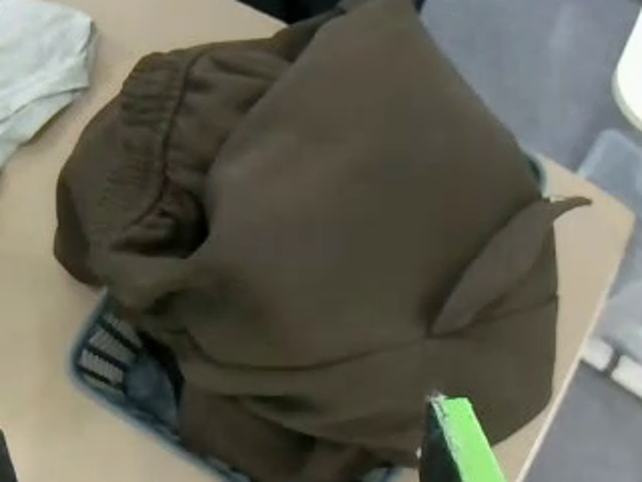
Q1. Tell me the distance between the camera and the spot at pixel (484, 354).
A) 15.7 inches
B) 24.9 inches
A1. A) 15.7 inches

Q2. Based on this photo, what's the distance between the spot at pixel (596, 480) and the spot at pixel (486, 81)?
A) 14.7 inches
B) 37.4 inches
C) 59.7 inches
D) 23.4 inches
A2. B) 37.4 inches

Q3. between the spot at pixel (293, 47) and the spot at pixel (600, 432) which is further from camera
A) the spot at pixel (293, 47)
B) the spot at pixel (600, 432)
A3. B) the spot at pixel (600, 432)

Q4. Find the distance between the spot at pixel (424, 115) and the camera.
A) 8.9 inches
B) 15.5 inches
A4. B) 15.5 inches

